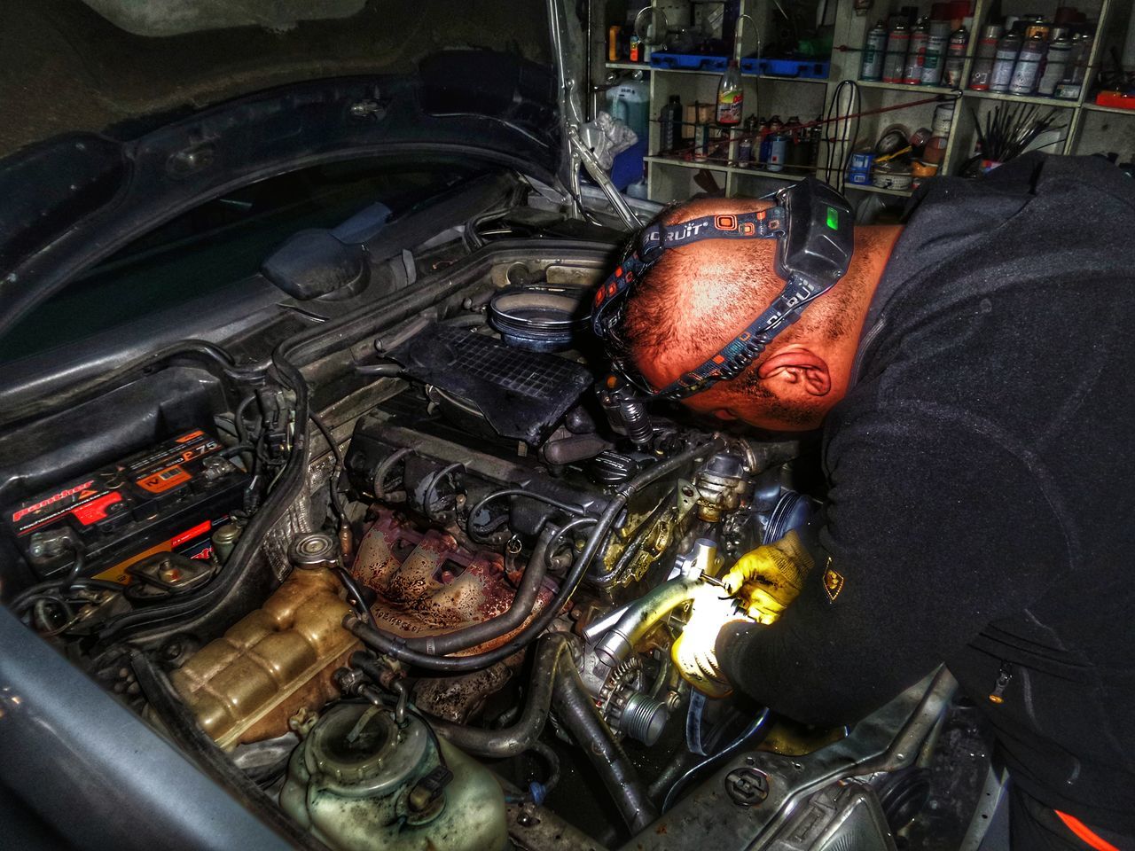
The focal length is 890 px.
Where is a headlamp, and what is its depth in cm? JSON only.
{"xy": [798, 266], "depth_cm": 74.1}
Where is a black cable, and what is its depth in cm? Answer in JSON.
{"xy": [558, 602], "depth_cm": 89.4}
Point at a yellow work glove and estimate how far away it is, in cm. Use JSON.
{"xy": [704, 640], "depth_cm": 97.0}
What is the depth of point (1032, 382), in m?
0.616
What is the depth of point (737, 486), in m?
1.039
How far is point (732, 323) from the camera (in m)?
0.771
